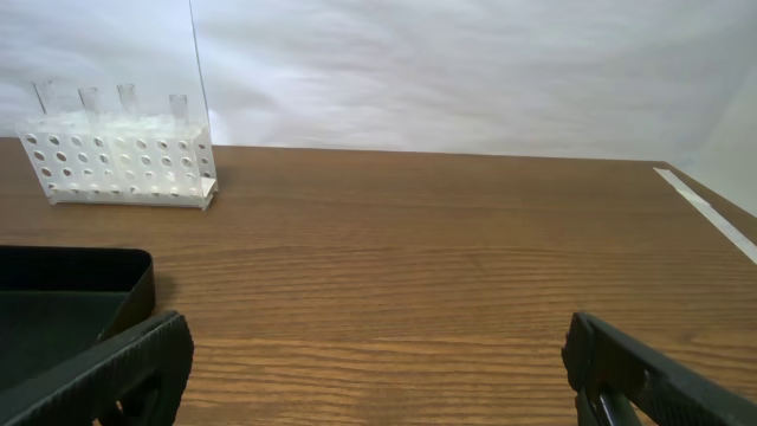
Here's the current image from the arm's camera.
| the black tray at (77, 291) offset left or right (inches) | 10.5 left |
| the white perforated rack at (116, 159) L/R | left |
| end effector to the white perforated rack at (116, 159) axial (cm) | 29.9 |
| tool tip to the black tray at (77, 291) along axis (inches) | 6.0 |
